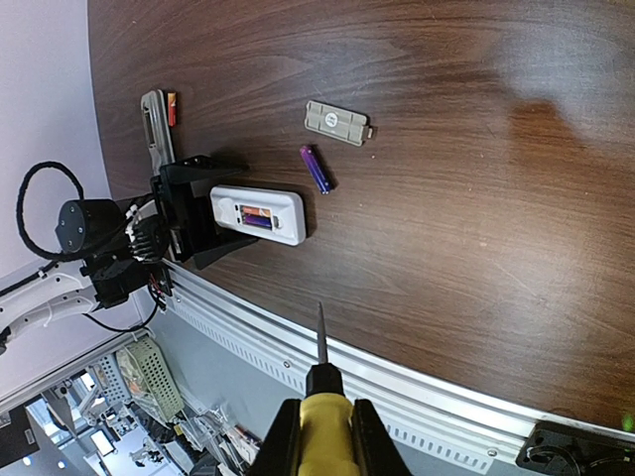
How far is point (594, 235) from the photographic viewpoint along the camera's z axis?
0.165 metres

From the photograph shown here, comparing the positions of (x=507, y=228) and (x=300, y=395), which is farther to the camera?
(x=300, y=395)

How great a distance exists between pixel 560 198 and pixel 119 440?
15.775ft

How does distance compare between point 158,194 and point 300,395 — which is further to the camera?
point 300,395

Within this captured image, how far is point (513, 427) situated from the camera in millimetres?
246

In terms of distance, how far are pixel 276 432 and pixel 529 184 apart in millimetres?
198

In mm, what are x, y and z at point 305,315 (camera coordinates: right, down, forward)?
(-19, 89, 368)

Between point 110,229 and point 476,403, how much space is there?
16.28 inches

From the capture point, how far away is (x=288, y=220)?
301 millimetres

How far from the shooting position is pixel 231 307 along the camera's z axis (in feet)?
1.530

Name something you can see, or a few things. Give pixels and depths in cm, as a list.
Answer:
- yellow-handled screwdriver (321, 382): 10.7 cm

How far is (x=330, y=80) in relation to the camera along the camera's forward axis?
245 millimetres

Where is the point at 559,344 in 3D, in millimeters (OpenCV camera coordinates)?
(178, 82, 200)

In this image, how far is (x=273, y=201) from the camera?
305mm

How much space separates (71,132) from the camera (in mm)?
583

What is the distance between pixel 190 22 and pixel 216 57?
2.83 inches

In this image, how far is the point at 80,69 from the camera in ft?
1.822

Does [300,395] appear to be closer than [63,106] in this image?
Yes
